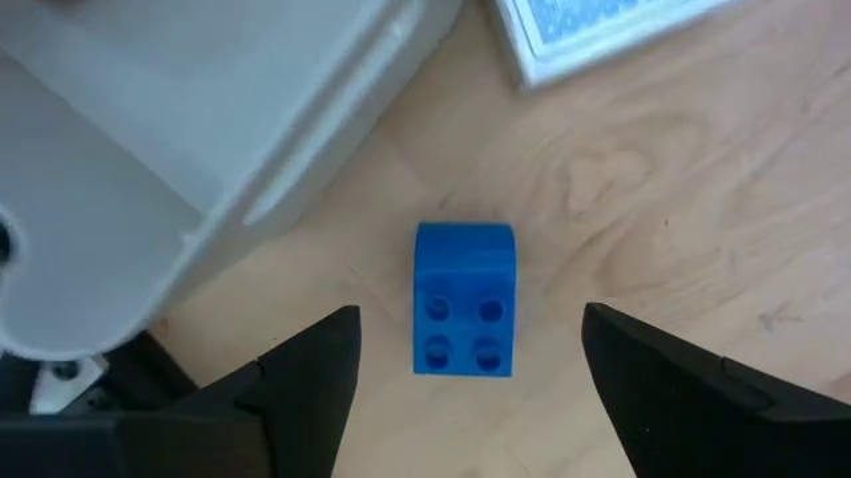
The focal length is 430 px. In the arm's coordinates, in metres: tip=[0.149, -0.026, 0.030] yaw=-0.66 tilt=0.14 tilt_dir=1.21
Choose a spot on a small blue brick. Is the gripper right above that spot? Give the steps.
Small blue brick: at (463, 299)
Spot straight below the gripper: (465, 289)
Gap right in the picture: about -0.001 m
Gap up in the picture: about -0.004 m
Picture right, in the arm's axes = (cos(yaw), sin(yaw)) = (cos(-0.66), sin(-0.66)) = (0.790, -0.613)
Picture up, in the arm's axes = (-sin(yaw), cos(yaw)) = (0.613, 0.790)
Move = gap right * picture right + gap up * picture up = -0.001 * (0.790, -0.613) + (-0.004) * (0.613, 0.790) = (-0.003, -0.003) m
Goal = tip + move = (0.149, -0.026) + (-0.003, -0.003) = (0.146, -0.029) m
Length of the move = sqrt((-0.003)^2 + (-0.003)^2) = 0.004 m
Lined up (within 0.02 m)? 0.004 < 0.02, so yes
